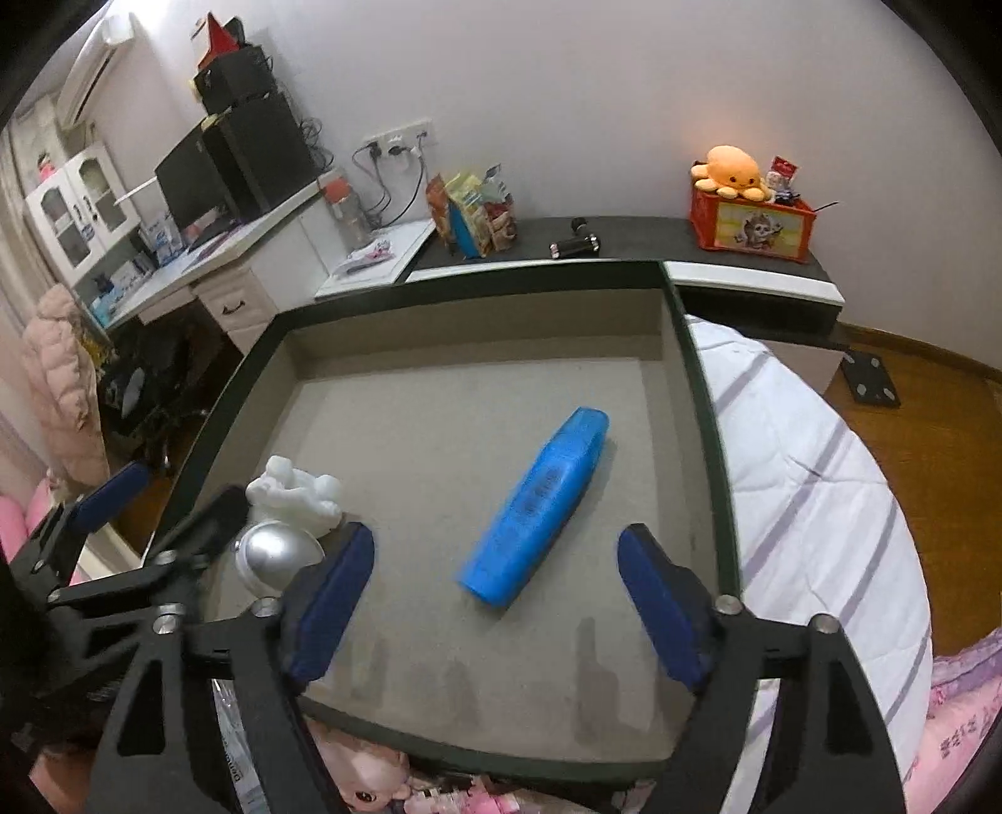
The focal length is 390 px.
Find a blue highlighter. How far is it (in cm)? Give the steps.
Position in the image: (540, 504)
Edges: (515, 488), (565, 520)
Span in pixels = √((565 − 515)² + (520 − 488)²) = 59 px
Physical span ≈ 2.6 cm
Depth = focal length × physical span ÷ span in pixels = 390 × 2.6 ÷ 59 = 17.2 cm
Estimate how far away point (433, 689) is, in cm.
13.7
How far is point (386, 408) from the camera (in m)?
0.24
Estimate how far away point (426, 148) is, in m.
0.94
